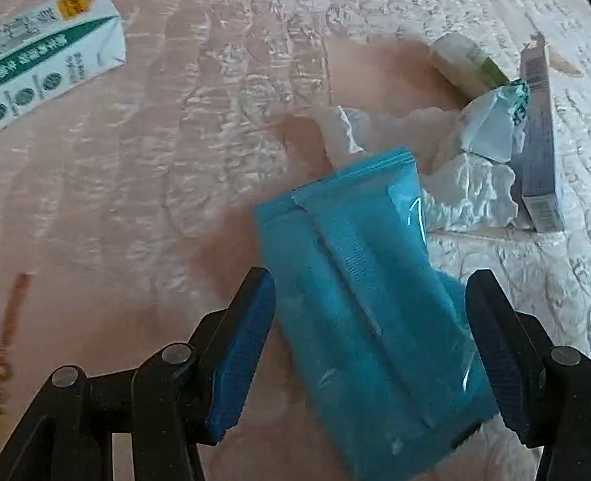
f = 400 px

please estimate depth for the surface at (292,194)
Looks like 159 mm.
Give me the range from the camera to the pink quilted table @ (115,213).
The depth is 165 mm.
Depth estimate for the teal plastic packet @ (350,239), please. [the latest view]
Its depth is about 140 mm.
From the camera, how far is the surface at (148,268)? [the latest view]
About 158 mm from the camera.
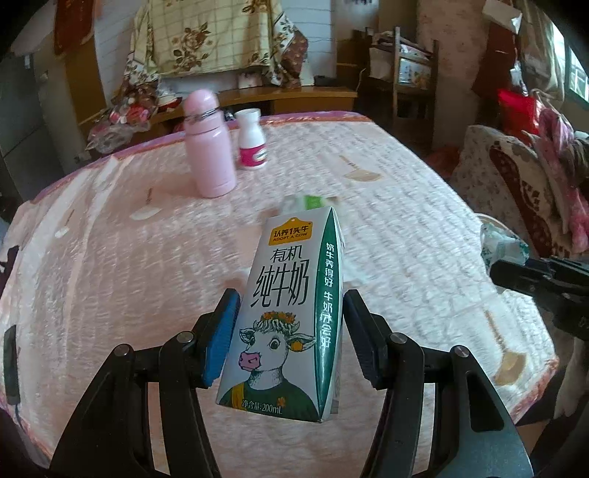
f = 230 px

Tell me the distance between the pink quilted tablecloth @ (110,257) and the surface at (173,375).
About 315 mm apart.
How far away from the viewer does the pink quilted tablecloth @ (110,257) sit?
I'd estimate 261 mm.
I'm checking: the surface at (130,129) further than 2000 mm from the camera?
Nope
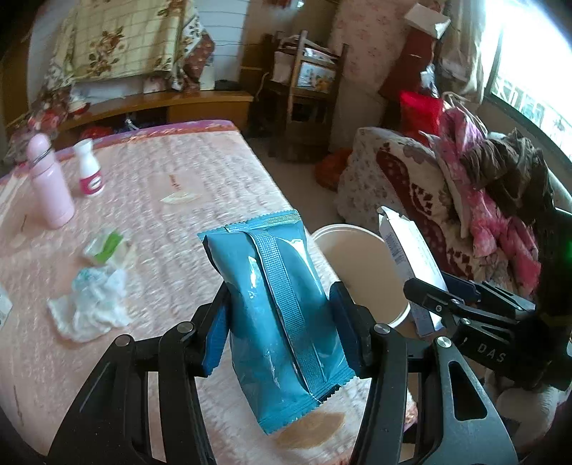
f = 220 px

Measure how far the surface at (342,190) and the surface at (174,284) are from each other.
Looks like 935 mm.
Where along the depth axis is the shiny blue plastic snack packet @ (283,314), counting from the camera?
That's 102 mm.
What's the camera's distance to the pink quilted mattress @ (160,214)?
Somewhere near 311 mm.
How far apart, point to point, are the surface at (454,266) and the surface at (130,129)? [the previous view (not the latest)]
About 1551 mm.
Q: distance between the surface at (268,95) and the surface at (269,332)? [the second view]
Close to 1412 mm.
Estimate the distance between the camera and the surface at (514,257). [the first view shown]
Approximately 188 mm.
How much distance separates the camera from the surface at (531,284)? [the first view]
It's 182 mm away.
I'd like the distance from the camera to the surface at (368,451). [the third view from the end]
It's about 130 mm away.
